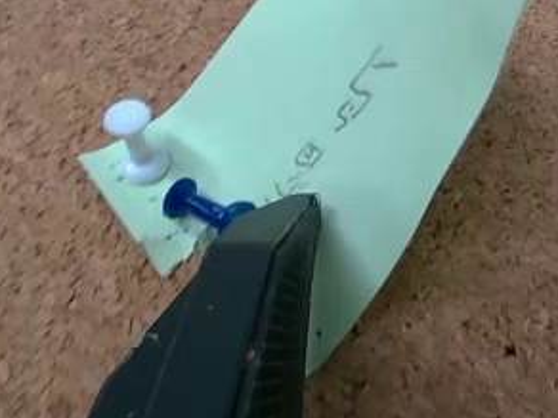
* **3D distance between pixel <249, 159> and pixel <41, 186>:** 3.2 cm
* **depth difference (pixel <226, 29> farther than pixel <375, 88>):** 2.9 cm
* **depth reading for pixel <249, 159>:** 12.0 cm
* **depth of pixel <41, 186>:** 12.3 cm
